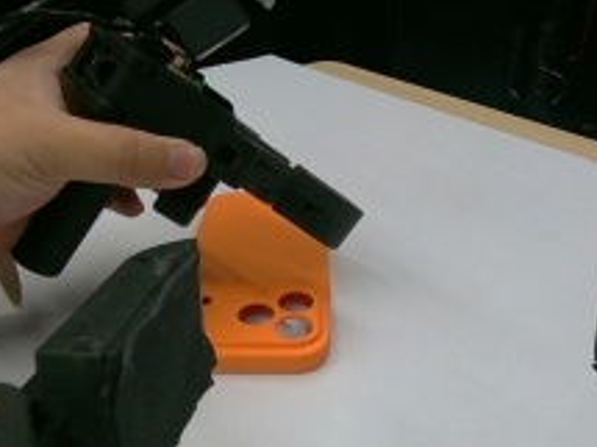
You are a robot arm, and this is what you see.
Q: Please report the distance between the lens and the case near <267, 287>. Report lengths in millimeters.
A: roughly 299 mm
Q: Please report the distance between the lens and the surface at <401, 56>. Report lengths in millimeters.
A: roughly 1673 mm
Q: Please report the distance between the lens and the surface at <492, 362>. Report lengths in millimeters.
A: roughly 267 mm
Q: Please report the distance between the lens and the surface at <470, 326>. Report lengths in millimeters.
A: roughly 289 mm
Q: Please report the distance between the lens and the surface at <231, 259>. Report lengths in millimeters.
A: roughly 322 mm
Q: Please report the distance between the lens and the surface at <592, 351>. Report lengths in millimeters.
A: roughly 270 mm
